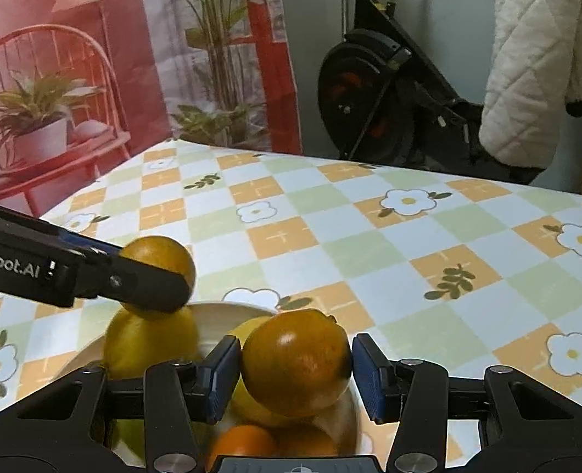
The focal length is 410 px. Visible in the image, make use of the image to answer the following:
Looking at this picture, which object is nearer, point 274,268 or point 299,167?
point 274,268

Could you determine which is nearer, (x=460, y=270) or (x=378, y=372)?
(x=378, y=372)

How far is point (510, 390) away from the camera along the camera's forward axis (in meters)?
0.07

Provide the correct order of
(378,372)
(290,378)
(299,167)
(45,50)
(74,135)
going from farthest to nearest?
(74,135) → (45,50) → (299,167) → (290,378) → (378,372)

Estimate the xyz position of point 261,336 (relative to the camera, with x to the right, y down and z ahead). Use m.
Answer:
(-0.010, 0.034, 0.138)

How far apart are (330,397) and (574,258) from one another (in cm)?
27.9

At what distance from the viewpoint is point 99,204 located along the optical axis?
510mm

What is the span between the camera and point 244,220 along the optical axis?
1.373ft

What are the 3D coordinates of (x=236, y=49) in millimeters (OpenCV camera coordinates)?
(-150, -509, 1029)

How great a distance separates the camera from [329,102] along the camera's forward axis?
1.45 meters

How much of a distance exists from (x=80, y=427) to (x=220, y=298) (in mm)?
258

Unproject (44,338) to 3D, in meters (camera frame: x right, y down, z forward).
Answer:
(-0.214, 0.087, 0.302)

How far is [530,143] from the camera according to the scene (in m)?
0.67

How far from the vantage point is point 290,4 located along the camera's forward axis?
137.0 centimetres

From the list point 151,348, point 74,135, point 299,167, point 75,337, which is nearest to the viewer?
point 151,348

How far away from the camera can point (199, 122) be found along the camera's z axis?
1066 millimetres

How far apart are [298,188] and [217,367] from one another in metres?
0.36

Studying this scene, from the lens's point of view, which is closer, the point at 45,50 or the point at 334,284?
the point at 334,284

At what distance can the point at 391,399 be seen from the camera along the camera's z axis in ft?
0.31

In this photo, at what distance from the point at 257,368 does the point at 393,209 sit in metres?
0.29

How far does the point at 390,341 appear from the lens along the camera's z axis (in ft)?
0.84

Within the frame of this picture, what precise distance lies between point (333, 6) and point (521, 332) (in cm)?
155.6

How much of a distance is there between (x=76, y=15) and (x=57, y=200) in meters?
0.47
